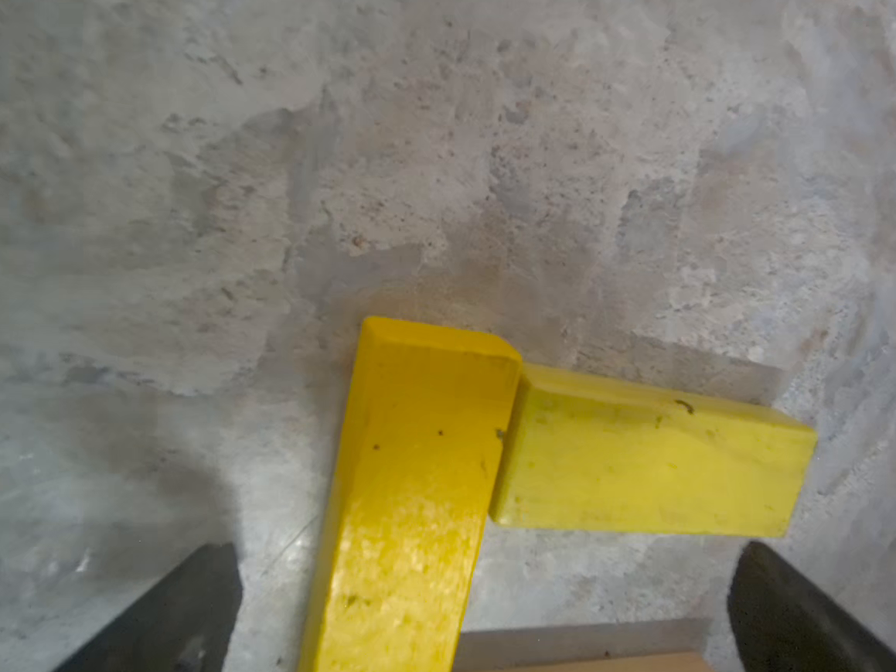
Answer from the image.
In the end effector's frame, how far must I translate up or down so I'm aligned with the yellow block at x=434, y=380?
Up 2.9 cm.

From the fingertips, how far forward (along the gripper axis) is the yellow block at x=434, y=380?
1.2 cm.

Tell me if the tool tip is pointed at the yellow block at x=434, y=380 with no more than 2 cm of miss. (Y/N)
N.

